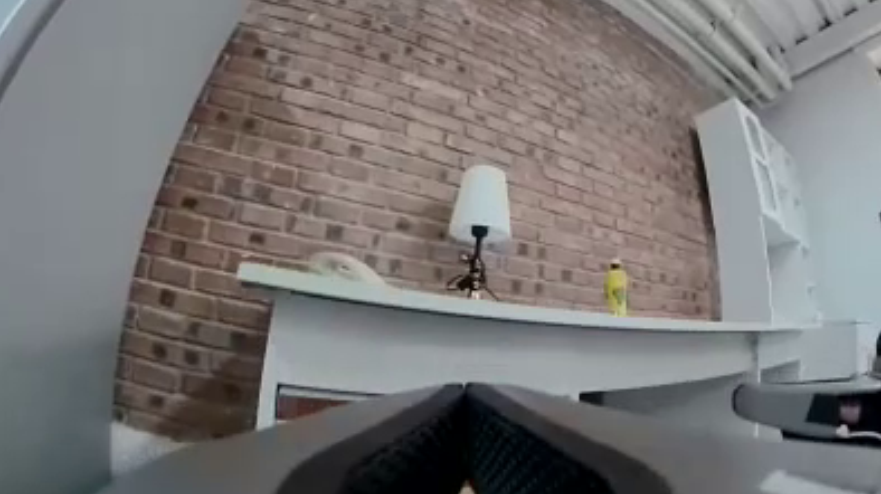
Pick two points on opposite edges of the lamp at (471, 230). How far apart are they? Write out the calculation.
Actual span ≈ 14.8 cm
Opposite edges: (450, 230), (510, 232)
Span in pixels = sqrt((510 - 450)^2 + (232 - 230)^2) = 60 px
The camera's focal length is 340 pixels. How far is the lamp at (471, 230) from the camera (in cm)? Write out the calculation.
Distance = focal length * actual span / span in pixels = 340 * 14.8 / 60 = 83.9 cm
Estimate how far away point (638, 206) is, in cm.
135.4
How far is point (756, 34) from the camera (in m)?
2.064
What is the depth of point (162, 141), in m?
0.560
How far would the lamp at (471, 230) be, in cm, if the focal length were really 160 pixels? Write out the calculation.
Distance = focal length * actual span / span in pixels = 160 * 14.8 / 60 = 39.5 cm
